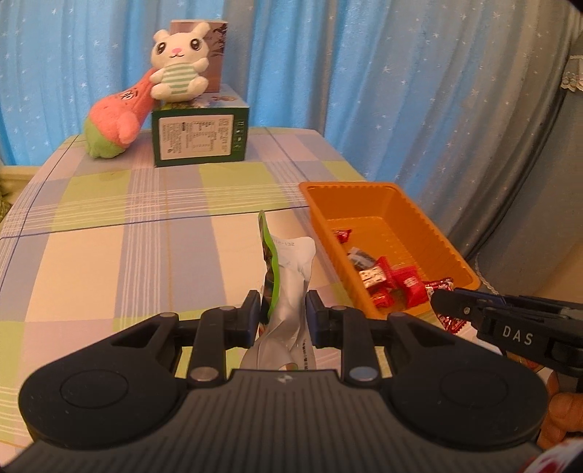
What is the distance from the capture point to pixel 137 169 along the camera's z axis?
0.510 m

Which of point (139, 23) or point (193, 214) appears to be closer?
point (193, 214)

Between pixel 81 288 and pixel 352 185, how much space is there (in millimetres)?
467

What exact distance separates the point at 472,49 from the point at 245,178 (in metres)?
0.948

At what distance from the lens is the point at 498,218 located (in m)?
1.048

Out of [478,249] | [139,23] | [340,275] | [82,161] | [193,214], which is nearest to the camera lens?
[340,275]

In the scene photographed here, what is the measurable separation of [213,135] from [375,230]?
1.239ft

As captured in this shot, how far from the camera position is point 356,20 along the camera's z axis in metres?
0.638

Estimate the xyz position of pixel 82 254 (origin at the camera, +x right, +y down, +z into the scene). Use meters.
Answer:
(-0.305, 0.036, 0.329)

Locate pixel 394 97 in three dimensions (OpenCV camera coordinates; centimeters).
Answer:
(37.0, -44.9, 78.5)

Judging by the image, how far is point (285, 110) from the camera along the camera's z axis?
34.41 inches

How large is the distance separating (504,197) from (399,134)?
652 millimetres

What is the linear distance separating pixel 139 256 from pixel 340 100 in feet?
2.586

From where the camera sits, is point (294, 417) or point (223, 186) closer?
point (294, 417)

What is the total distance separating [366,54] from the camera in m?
0.726

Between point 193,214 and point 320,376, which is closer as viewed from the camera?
point 320,376

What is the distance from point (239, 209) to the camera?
0.470m

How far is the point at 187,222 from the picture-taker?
0.424 meters

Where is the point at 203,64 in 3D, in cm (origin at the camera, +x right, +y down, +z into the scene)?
(-16.4, -34.1, 46.6)

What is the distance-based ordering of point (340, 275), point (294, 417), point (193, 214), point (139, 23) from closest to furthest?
point (294, 417), point (340, 275), point (193, 214), point (139, 23)

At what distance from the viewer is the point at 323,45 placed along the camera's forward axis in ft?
2.145

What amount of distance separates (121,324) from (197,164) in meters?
0.385

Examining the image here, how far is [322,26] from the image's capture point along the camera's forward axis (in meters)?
0.618
